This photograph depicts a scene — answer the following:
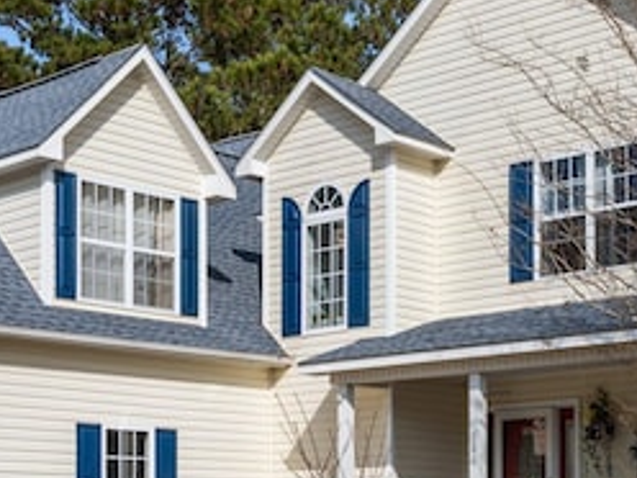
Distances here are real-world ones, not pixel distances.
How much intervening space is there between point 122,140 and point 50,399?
3.66m

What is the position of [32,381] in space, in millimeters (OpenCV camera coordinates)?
(-3398, 1692, 19123)

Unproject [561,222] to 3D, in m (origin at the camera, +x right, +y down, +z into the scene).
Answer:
(2.89, -0.20, 19.04)

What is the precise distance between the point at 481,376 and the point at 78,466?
5021 millimetres

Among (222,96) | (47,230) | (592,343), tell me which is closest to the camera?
(592,343)

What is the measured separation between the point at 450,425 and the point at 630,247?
427cm

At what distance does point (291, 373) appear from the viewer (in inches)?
858

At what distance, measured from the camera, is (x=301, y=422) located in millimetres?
21636

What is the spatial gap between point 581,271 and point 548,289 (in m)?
1.02

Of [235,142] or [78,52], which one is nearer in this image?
[235,142]

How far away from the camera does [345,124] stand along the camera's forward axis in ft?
69.5

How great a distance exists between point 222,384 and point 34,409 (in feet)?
10.2

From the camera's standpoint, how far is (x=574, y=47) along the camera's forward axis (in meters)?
19.5

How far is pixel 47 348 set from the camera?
19.3 m

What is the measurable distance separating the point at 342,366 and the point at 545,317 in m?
2.58

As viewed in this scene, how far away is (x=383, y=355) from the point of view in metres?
18.9

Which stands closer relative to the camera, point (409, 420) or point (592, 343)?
point (592, 343)

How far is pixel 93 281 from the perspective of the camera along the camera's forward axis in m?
20.4

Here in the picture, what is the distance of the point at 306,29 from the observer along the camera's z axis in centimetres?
3943

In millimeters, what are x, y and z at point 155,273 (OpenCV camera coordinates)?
(-2150, 457, 21202)

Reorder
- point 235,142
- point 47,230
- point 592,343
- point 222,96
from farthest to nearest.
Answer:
point 222,96, point 235,142, point 47,230, point 592,343

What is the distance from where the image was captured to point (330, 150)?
21348 millimetres

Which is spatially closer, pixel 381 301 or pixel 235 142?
pixel 381 301
